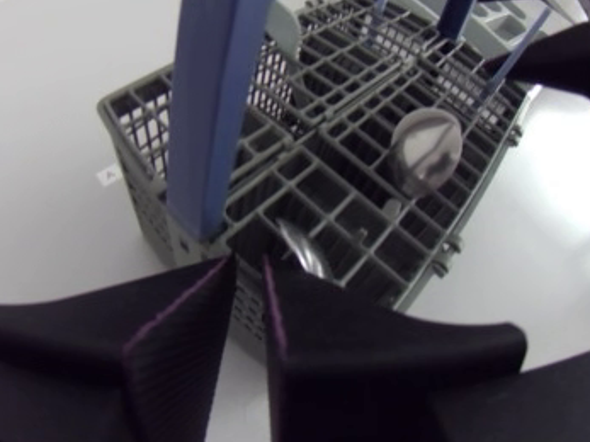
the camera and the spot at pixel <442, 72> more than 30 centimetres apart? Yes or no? No
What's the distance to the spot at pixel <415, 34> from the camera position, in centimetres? About 21.7 centimetres from the camera.
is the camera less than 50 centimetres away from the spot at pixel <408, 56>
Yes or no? Yes
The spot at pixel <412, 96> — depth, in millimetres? That's 200 millimetres.
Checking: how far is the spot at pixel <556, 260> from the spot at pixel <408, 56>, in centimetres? Approximately 24.7 centimetres.
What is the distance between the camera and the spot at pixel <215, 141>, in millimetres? Depth: 98 millimetres.
